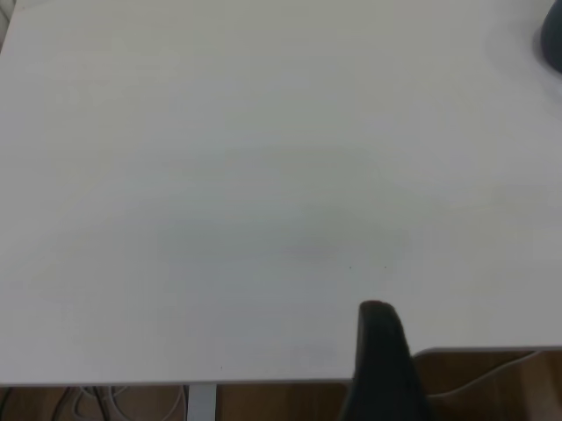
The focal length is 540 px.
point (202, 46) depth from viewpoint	0.61 m
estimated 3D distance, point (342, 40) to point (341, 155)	0.15 m
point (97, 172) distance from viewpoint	0.54 m
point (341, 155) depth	0.54 m
